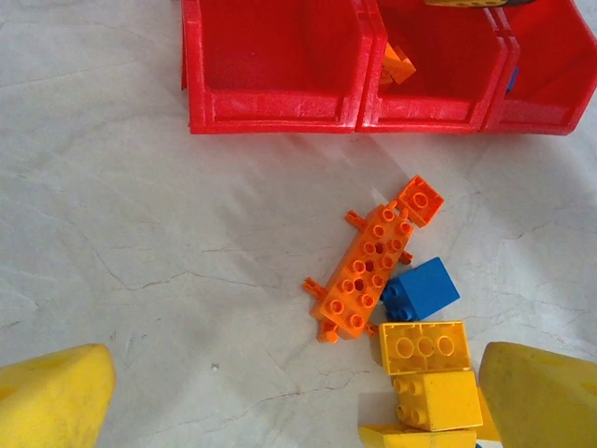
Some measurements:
Once the picture is rotated 180 degrees, which would have the larger top-origin y pixel value, the yellow brick @ <438, 401> or the orange lego @ <417, 198>?
Answer: The orange lego.
Would a gripper entering from the left border of the photo reach the orange lego @ <417, 198> sooner than one entering from the right border?
Answer: No.
